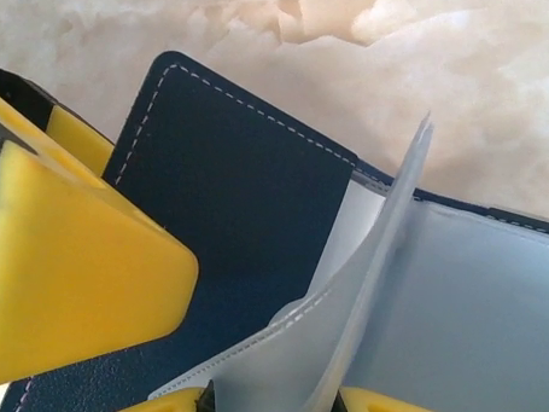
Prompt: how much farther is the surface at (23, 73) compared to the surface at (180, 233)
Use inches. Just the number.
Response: 5.7

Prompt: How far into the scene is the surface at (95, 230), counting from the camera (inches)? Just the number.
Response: 2.8

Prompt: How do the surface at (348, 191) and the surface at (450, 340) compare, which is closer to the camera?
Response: surface at (450, 340)

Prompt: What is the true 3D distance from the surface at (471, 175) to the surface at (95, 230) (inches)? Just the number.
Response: 4.2

